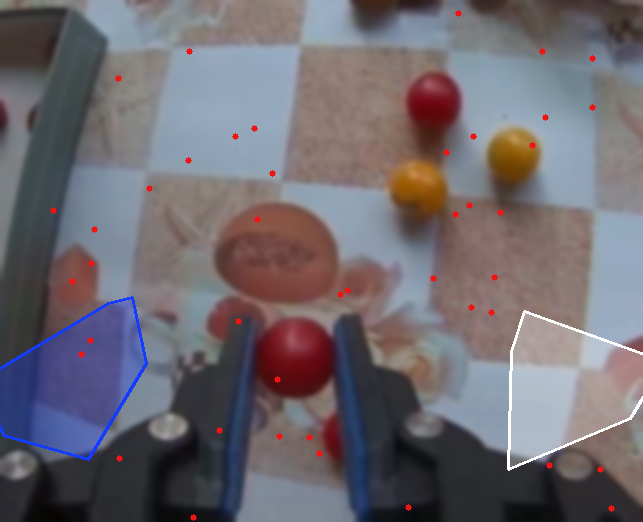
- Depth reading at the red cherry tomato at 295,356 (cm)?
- 11.6 cm
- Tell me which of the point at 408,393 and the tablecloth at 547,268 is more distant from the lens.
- the tablecloth at 547,268
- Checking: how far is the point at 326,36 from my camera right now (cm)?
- 20.7 cm
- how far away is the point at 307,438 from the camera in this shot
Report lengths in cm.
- 20.0 cm
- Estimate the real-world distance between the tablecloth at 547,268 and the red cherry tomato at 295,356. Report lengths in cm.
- 12.0 cm
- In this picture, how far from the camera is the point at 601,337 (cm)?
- 17.9 cm
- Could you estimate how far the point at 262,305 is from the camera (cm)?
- 20.7 cm
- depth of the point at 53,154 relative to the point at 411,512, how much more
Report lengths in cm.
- 14.0 cm
